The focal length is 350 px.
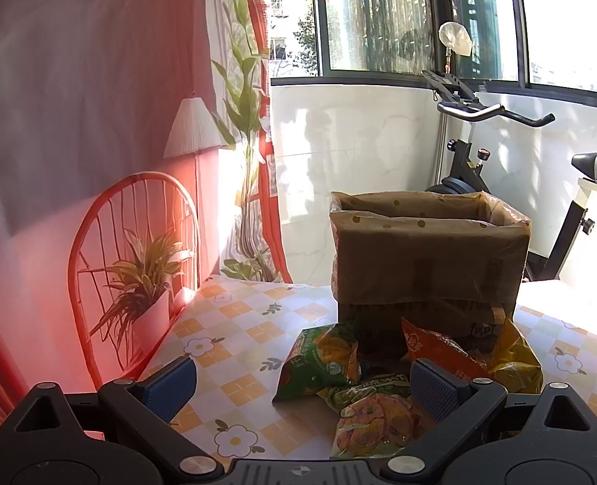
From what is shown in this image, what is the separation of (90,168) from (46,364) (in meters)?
0.279

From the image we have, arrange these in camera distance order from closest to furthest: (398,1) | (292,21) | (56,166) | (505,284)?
(56,166), (505,284), (292,21), (398,1)

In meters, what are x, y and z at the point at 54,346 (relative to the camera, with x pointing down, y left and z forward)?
(0.130, 0.329, 0.377)

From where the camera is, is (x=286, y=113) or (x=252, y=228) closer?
(x=252, y=228)

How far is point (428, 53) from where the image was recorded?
169.6 cm

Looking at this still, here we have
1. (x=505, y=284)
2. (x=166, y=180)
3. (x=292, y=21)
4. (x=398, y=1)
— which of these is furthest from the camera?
(x=398, y=1)

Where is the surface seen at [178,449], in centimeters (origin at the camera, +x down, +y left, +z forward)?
(4.3, 2.6, 6.2)

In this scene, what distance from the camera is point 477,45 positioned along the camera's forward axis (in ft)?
5.206

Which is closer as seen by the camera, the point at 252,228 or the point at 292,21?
the point at 252,228

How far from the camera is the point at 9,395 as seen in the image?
0.940 ft

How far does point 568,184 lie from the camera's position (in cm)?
110.4

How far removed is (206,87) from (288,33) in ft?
3.034

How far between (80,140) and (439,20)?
1.960 metres

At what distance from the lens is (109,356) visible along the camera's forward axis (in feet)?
1.629

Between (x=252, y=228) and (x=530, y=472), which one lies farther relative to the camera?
(x=252, y=228)

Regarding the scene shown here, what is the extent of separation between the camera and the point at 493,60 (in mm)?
1512

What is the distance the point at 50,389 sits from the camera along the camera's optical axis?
0.256 feet

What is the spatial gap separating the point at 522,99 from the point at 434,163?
0.625 metres

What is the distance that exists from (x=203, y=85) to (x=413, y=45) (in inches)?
57.94

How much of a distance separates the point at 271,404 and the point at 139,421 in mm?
426

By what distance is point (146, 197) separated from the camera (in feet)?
1.923

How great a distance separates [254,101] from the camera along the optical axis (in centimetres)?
97.3

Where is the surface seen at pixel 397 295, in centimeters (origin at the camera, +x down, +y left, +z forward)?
(7.6, -14.3, 49.5)
